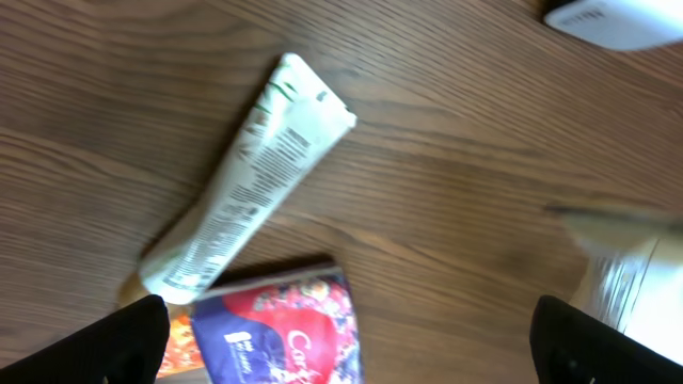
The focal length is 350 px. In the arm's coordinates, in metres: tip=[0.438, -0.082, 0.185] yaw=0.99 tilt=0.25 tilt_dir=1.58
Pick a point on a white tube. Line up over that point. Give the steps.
White tube: at (300, 121)
Going straight down, the gripper lands at: (295, 169)
Error right in the image ≈ 0.005 m
Error up in the image ≈ 0.034 m
Image right, in the arm's axes = (cos(yaw), sin(yaw)) = (cos(0.99), sin(0.99)) = (0.549, 0.836)
Image up, in the arm's axes = (-sin(yaw), cos(yaw)) = (-0.836, 0.549)
Move = error right · image right + error up · image up = 0.005 · (0.549, 0.836) + 0.034 · (-0.836, 0.549) = (-0.026, 0.023) m
Goal = tip + move = (0.438, -0.082) + (-0.026, 0.023) = (0.412, -0.059) m
Length of the move = √((-0.026)² + 0.023²) = 0.035 m
Lined up already (within 0.02 m)? 0.035 ≥ 0.02, so no
